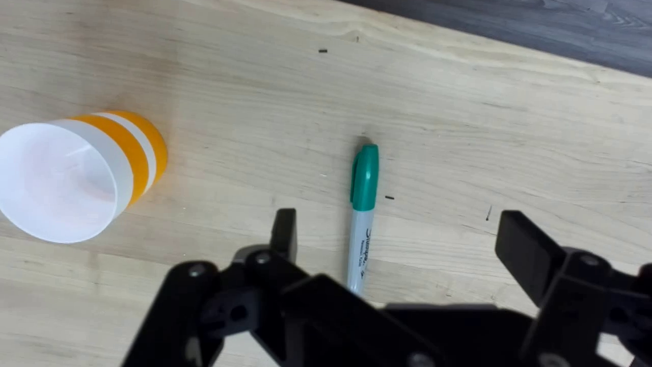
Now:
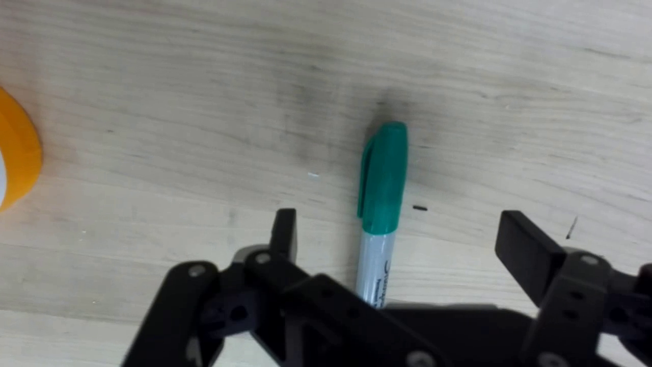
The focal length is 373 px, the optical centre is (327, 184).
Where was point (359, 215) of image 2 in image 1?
[351, 201]
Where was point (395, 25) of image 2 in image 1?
[370, 89]
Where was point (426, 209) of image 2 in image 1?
[393, 198]
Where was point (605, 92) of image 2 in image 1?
[499, 128]
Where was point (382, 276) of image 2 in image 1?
[365, 239]
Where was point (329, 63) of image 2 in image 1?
[333, 110]
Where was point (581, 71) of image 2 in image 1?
[482, 115]
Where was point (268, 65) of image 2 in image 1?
[298, 111]
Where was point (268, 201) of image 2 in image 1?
[295, 190]
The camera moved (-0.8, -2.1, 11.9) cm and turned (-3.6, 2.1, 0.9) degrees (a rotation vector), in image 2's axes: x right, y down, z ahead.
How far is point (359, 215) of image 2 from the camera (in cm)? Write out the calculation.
Match in image 1: (351, 201)
Lens distortion: small
Without the rotation = (351, 201) rotated by (3.6, -2.1, -0.9) degrees = (337, 177)
Parallax in y = 177 - 215 = -38 px
Pixels from centre = 177 - 184 = -7 px
Depth = (focal length * move down - pixels from centre * move ahead) / parallax = (373 * (-2.1) - (-7) * 11.9) / (-38) = (-783.3 - (-83.3)) / (-38) = -700 / (-38) = 18.4 cm
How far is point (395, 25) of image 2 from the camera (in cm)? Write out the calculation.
Match in image 1: (370, 89)
Lens distortion: small
Without the rotation = (370, 89) rotated by (3.6, -2.1, -0.9) degrees = (355, 63)
Parallax in x = 355 - 395 = -40 px
Pixels from centre = 355 - 327 = 28 px
Depth = (focal length * move right - pixels from centre * move ahead) / parallax = (373 * (-0.8) - 28 * 11.9) / (-40) = (-298.4 - 333.2) / (-40) = -631.6 / (-40) = 15.8 cm
